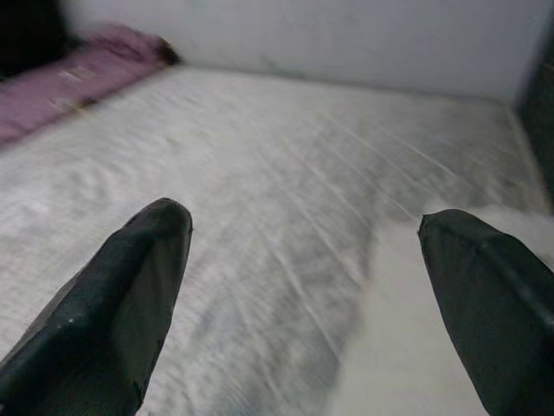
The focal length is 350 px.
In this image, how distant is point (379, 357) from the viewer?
0.350m

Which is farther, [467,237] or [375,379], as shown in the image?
[375,379]

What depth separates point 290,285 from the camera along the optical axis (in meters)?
0.553

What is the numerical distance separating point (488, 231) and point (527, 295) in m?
0.021

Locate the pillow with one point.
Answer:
(415, 347)

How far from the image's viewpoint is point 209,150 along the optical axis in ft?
2.898

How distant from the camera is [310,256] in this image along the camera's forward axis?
23.70 inches

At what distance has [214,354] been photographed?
0.466 meters

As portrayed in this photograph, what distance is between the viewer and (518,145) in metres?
0.861

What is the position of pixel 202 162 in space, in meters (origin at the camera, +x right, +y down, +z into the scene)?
(-0.178, -0.099, 0.840)

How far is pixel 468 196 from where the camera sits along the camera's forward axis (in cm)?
71.5

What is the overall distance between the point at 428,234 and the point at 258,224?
570mm

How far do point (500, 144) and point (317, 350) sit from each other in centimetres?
72.2

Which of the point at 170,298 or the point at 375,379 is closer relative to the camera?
the point at 170,298

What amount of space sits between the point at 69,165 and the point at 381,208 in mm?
736

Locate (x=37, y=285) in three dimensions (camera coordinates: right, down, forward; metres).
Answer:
(-0.387, 0.131, 0.567)

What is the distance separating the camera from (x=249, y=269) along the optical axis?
580 mm

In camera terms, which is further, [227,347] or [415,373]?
[227,347]
